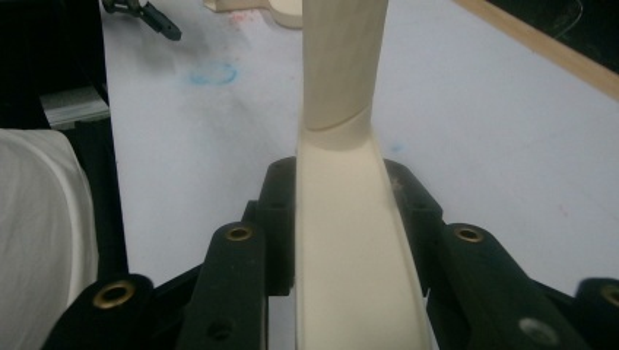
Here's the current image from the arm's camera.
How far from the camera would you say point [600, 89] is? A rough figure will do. 39 cm
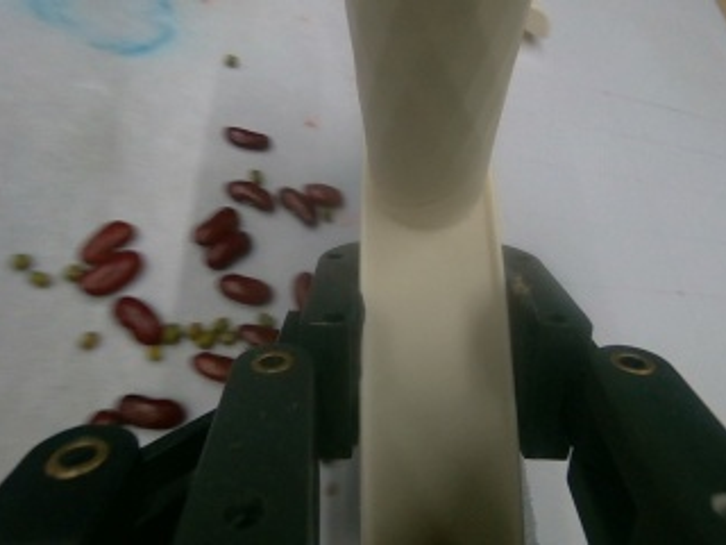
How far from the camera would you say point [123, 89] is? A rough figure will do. 17 cm
